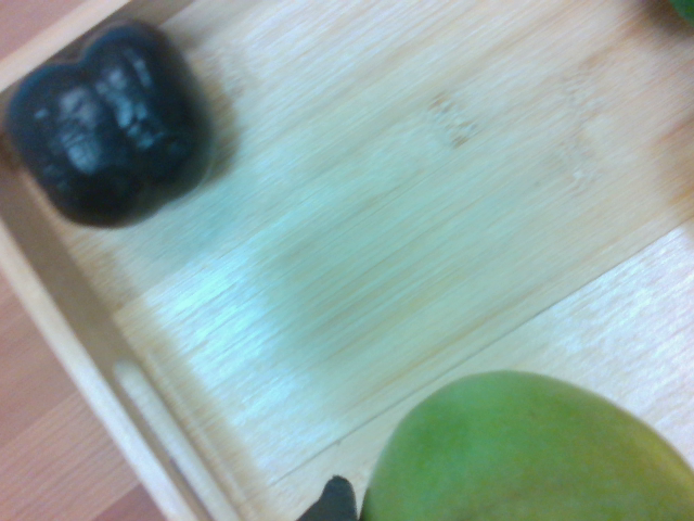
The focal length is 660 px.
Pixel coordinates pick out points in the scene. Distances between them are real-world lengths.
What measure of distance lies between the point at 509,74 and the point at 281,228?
0.325 ft

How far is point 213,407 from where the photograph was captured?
240 mm

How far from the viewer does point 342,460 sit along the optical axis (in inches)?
9.58

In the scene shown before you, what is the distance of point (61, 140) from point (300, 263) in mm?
88

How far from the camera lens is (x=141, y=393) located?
239 mm

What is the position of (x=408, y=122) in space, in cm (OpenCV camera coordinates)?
(2.2, -4.8, 23.8)

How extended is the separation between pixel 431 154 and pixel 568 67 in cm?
5.8

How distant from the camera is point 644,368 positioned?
0.243 m

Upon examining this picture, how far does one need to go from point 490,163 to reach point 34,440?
0.631 feet

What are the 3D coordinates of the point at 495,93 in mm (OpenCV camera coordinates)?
(53, -58, 238)

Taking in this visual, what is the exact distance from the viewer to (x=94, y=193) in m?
0.201

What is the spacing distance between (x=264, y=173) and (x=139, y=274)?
0.190 ft

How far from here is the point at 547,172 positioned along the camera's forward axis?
0.784ft

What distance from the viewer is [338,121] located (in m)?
0.237

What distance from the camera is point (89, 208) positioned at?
0.204m

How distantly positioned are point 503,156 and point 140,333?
0.147 metres

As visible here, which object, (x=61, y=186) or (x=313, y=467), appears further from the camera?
(x=313, y=467)

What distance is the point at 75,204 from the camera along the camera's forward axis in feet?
0.667

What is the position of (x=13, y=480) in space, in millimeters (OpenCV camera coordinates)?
(-121, 81, 239)
